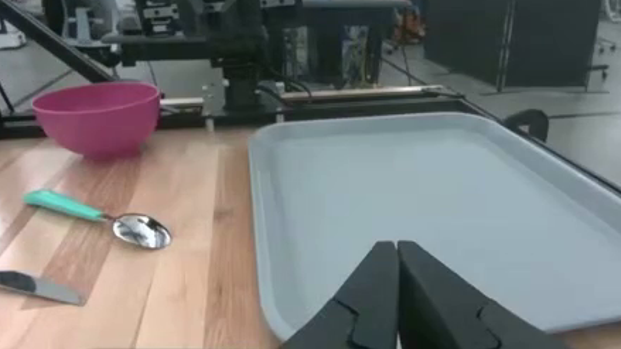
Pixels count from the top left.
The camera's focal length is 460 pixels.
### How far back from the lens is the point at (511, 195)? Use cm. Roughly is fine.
roughly 48 centimetres

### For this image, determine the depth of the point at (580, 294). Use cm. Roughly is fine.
roughly 33 centimetres

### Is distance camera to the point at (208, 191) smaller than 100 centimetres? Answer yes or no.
yes

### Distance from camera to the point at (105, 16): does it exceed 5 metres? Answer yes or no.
no

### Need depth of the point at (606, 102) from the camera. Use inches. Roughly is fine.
roughly 143 inches

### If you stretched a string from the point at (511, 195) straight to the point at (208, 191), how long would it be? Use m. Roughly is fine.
roughly 0.33 metres

